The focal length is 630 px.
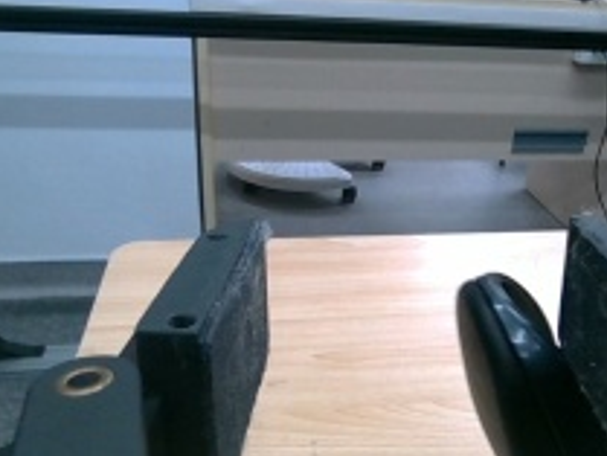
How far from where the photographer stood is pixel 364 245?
1.947 ft

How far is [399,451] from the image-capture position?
364 mm

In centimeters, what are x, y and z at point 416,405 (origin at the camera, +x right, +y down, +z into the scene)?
(7.3, 11.4, 39.9)

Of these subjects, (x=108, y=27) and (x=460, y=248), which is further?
(x=108, y=27)

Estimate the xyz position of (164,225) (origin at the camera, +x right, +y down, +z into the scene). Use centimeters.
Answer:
(-33.6, -0.7, 157.1)

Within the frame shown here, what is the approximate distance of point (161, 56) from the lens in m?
1.392

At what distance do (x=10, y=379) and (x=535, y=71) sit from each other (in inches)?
54.75

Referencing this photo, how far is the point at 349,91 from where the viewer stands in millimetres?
1562

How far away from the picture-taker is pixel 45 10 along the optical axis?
1.058 meters

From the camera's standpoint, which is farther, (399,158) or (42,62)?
(399,158)

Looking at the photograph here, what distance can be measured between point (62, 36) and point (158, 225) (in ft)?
1.550

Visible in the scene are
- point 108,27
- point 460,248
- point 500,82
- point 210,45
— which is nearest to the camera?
point 460,248

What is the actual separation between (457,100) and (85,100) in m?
0.893

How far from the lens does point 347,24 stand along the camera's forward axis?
1.142m

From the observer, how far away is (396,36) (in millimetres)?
1167

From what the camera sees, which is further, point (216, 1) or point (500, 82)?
point (500, 82)

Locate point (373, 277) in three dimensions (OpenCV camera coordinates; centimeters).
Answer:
(6.1, 4.3, 54.2)

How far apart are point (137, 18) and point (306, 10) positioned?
0.377 m

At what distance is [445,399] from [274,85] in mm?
1215

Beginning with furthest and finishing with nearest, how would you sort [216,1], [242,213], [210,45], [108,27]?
1. [242,213]
2. [210,45]
3. [216,1]
4. [108,27]

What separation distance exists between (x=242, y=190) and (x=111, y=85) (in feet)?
2.746

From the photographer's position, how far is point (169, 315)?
7.6 cm

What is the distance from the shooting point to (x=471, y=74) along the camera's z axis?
61.70 inches
